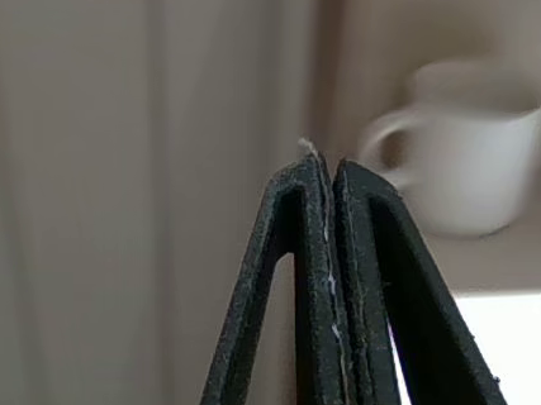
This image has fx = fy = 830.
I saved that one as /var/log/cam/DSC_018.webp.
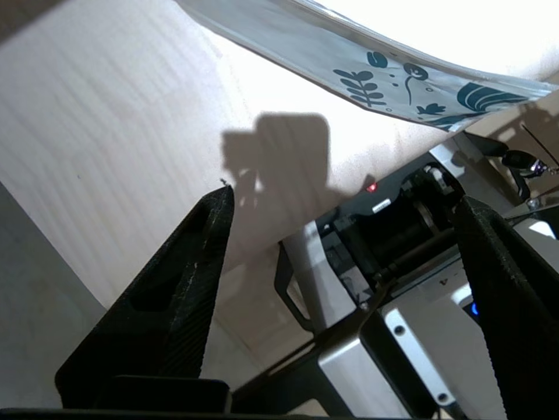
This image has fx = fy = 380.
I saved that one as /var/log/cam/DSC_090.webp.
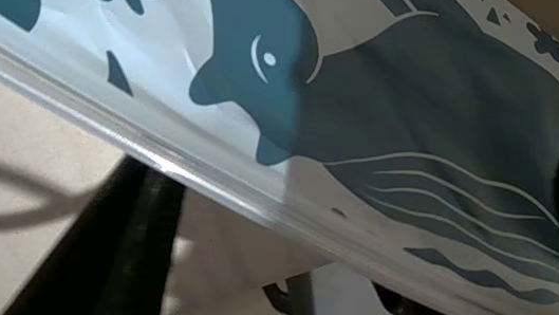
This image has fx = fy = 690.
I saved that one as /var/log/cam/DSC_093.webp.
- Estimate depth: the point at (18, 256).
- Its depth is about 21.6 centimetres.
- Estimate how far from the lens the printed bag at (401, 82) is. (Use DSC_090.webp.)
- Depth: 24.5 centimetres.
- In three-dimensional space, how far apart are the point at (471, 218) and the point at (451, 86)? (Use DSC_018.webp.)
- Around 9.3 centimetres, point to point.
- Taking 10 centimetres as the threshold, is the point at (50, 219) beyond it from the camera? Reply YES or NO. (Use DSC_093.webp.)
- YES
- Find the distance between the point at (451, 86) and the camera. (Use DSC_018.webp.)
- Depth: 57.6 centimetres.
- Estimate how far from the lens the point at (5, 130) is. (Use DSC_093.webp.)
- 19.8 centimetres, roughly.
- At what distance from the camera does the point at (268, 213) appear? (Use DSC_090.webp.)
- It's roughly 27.3 centimetres from the lens.
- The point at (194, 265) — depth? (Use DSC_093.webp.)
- Maybe 21.7 centimetres.
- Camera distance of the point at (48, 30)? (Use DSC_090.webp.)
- The camera is 25.1 centimetres from the point at (48, 30).
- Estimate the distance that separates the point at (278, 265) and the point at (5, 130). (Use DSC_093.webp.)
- Estimated: 8.9 centimetres.
